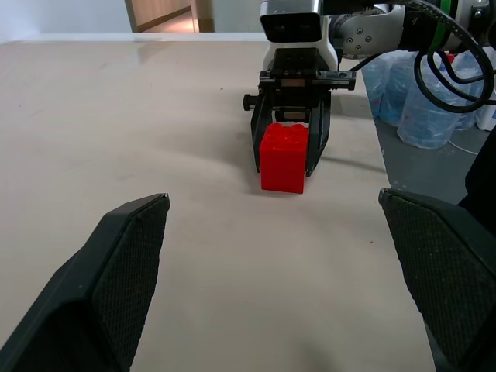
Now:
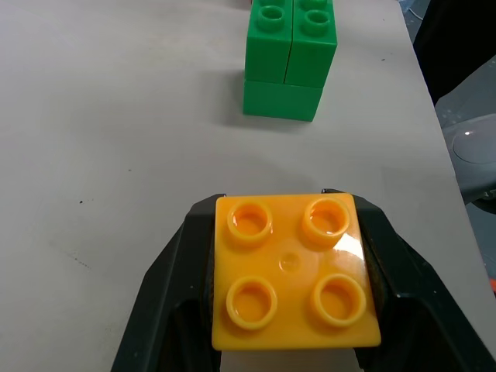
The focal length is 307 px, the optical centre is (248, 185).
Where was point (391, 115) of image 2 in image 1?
[372, 293]
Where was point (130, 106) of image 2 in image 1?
hidden
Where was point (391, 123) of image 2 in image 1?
[371, 301]
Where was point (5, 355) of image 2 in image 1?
out of view
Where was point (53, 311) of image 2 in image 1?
out of view
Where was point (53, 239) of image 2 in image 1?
out of view
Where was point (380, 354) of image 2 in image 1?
on the gripper
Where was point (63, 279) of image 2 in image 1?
out of view
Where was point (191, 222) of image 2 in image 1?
on the gripper
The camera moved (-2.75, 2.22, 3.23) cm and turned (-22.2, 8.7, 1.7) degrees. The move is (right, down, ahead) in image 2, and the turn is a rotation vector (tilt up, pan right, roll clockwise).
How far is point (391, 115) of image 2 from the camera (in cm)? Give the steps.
In image 1: (372, 293)
Lens distortion: small
Corrected for the turn = (372, 293) rotated by (22.2, -8.7, -1.7) degrees = (316, 165)
Disparity in x = 316 − 391 = -75 px
Pixels from centre = 316 − 248 = 68 px
Depth = (focal length × move right − pixels from centre × move ahead) ÷ disparity = (307 × (-2.75) − 68 × 3.23) ÷ (-75) = (-844.25 − 219.64) ÷ (-75) = -1063.89 ÷ (-75) = 14.2 cm
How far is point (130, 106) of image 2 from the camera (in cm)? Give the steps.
In image 1: hidden, so can't triangulate
Depth by eye ≈ 13.4 cm
